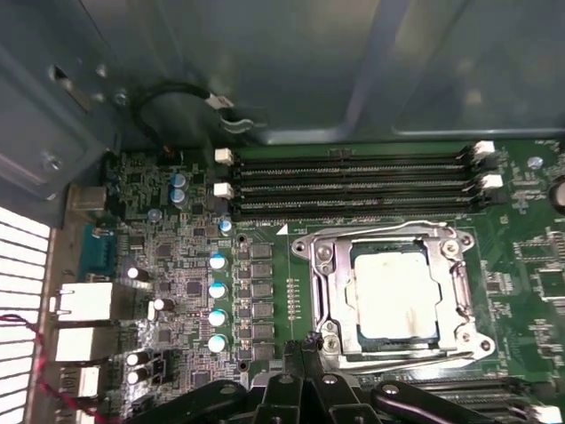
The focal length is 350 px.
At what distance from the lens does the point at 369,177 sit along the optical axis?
0.208 m

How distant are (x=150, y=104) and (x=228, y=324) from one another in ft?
0.385

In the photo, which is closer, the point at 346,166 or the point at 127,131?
the point at 127,131

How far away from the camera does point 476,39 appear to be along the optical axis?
0.465ft

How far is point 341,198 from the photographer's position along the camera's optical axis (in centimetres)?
20.5

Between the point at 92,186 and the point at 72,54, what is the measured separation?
0.274 feet

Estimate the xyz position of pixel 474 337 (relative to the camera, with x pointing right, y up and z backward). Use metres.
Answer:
(0.100, -0.065, -0.180)

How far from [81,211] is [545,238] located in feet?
0.841

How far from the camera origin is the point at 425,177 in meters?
0.208

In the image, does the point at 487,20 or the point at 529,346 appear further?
the point at 529,346

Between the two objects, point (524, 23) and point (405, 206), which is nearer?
point (524, 23)

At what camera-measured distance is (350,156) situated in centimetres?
21.1

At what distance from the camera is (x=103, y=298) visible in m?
0.160

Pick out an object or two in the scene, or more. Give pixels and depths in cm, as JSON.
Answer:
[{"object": "cpu", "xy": [393, 294], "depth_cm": 18.3}, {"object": "green motherboard", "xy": [521, 256], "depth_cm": 19.9}]

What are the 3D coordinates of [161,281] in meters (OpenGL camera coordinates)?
(-0.066, -0.038, -0.191)

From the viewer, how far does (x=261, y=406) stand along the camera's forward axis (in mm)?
89

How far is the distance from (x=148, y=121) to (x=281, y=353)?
13.7 cm

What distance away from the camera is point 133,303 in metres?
0.187
